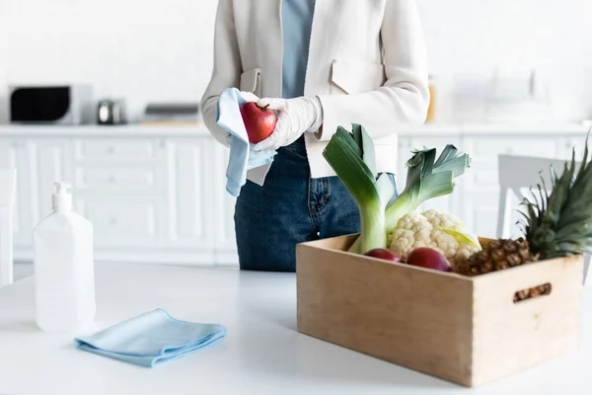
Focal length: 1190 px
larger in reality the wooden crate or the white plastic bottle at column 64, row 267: The wooden crate
